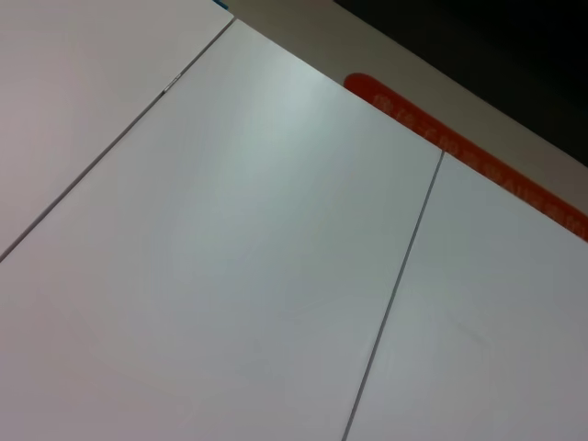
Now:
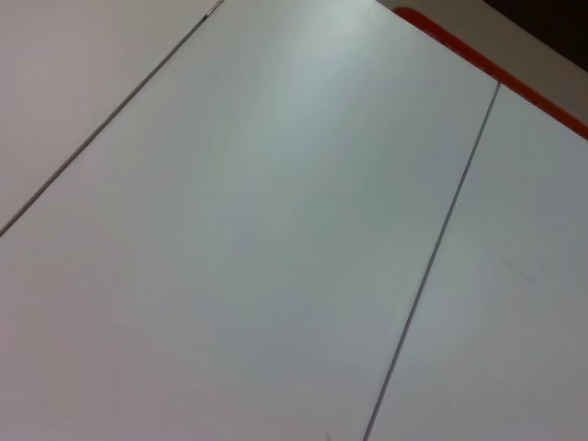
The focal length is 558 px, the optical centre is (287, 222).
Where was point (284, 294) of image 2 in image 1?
[241, 359]
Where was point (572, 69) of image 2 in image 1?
[518, 130]
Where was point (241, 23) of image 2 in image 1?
[200, 98]
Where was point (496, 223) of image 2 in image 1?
[444, 284]
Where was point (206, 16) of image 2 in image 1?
[163, 91]
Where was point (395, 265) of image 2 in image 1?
[349, 327]
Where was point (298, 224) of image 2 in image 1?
[255, 289]
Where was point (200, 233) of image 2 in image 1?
[159, 300]
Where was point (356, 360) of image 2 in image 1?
[312, 423]
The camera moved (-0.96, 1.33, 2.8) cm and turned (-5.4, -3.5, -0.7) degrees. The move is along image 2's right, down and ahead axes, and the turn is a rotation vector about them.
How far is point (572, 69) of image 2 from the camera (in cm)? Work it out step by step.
Same point in image 1: (518, 130)
Lens distortion: small
With the camera's turn undone = (518, 130) rotated by (5.4, 3.5, 0.7) degrees = (566, 75)
Parallax in x = 566 − 572 = -6 px, too small to triangulate
Estimated depth ≈ 221.4 cm
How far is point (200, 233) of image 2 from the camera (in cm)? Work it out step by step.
Same point in image 1: (159, 300)
Lens distortion: small
With the camera's turn undone = (159, 300) rotated by (5.4, 3.5, 0.7) degrees = (195, 245)
Parallax in y = 245 − 233 = 12 px
Pixels from centre = 245 − 222 = 23 px
Depth = (focal length × move down − pixels from centre × move ahead) / parallax = (558 × 1.33 − 23 × 2.8) / 12 = (742.14 − 64.4) / 12 = 677.74 / 12 = 56.5 cm
